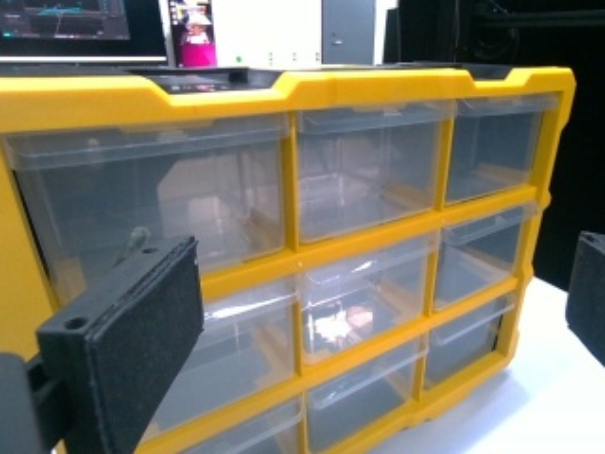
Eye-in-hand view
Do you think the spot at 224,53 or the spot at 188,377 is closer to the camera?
The spot at 188,377.
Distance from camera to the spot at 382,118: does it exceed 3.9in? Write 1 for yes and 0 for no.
1
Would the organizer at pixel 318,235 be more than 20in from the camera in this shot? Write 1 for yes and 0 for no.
0
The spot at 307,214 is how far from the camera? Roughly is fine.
About 10in.
